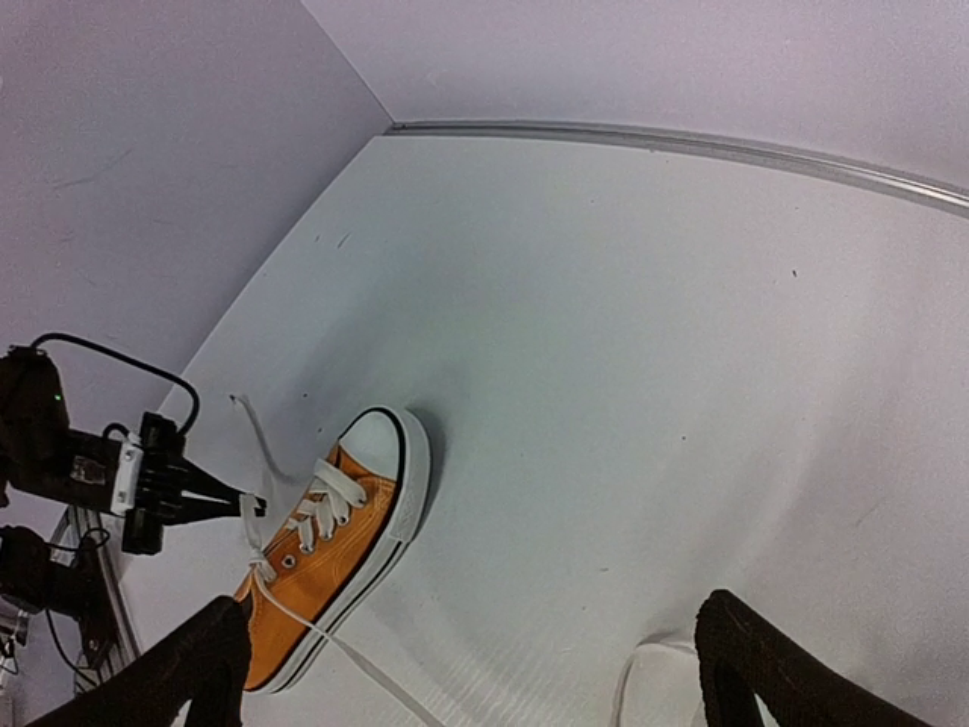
How much more must the gripper move forward for its fingers to be level with the shoe (metres)?
Answer:
0.187
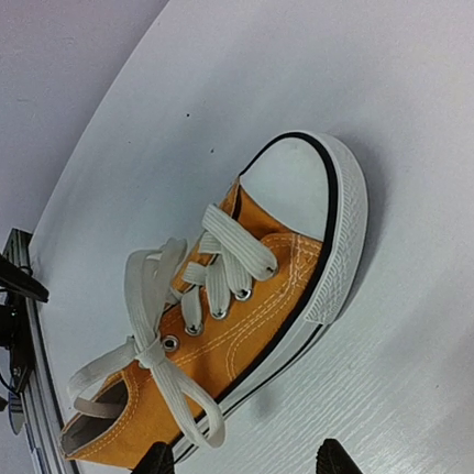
How much more must the gripper move forward for its fingers to be level with the shoe seen at [223, 313] (metres)?
Answer:
0.092
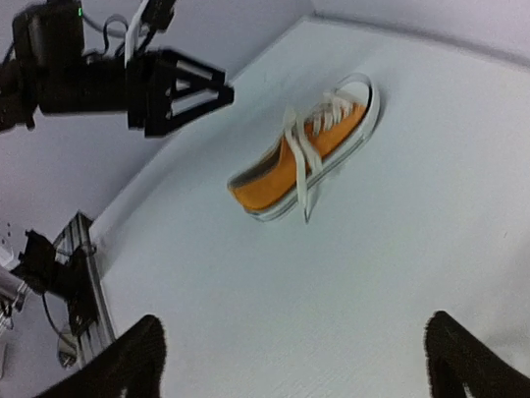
How much more must the gripper move forward for its fingers to be level with the shoe (metres)?
Answer:
0.374
